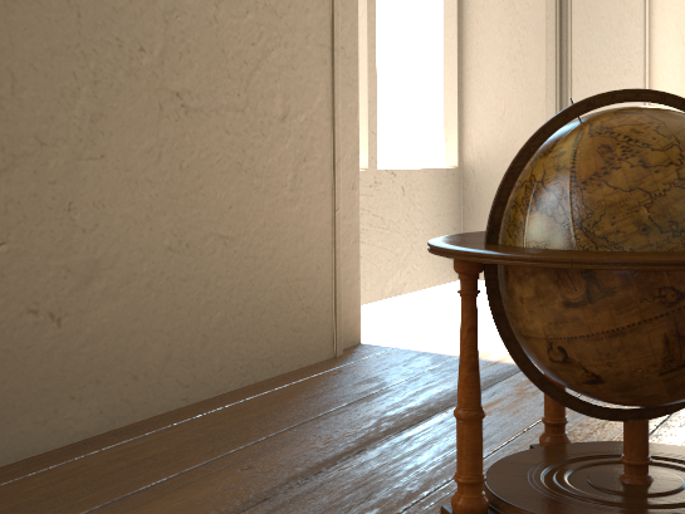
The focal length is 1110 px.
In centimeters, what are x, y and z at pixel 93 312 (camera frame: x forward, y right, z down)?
(508, -111, 24)

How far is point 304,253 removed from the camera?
6652 millimetres

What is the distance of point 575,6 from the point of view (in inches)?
437

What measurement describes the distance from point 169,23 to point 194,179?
79 centimetres

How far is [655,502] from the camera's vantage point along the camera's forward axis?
10.5 feet

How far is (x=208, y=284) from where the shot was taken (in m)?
5.82

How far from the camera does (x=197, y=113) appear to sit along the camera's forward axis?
5688mm

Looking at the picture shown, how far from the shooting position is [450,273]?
36.2ft

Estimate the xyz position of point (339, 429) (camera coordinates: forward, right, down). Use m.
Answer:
(5.15, -0.01, 0.78)

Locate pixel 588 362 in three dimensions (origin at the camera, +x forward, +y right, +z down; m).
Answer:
(3.10, 0.69, 0.30)

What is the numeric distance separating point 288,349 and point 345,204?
3.86ft

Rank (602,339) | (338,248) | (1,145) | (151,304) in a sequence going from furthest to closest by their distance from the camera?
(338,248)
(151,304)
(1,145)
(602,339)

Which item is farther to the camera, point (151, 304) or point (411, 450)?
point (151, 304)

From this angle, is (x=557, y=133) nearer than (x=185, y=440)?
Yes

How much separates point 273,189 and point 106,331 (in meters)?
1.53

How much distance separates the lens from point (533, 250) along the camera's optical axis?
2.98 m

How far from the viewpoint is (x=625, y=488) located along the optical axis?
132 inches

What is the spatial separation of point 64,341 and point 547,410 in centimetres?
217

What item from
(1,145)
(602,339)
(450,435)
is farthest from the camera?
(450,435)

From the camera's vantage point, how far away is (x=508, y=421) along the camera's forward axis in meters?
5.23

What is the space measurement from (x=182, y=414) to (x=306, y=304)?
1.38m

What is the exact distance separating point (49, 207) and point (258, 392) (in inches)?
66.5

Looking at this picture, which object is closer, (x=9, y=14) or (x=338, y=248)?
(x=9, y=14)
